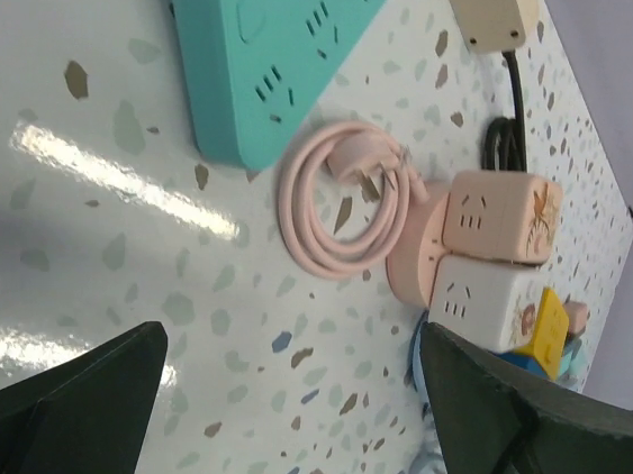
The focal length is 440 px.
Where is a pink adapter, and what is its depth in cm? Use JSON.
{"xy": [502, 215], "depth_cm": 28.2}
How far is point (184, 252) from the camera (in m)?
0.217
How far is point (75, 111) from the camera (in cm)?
17.3
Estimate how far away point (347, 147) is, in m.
0.245
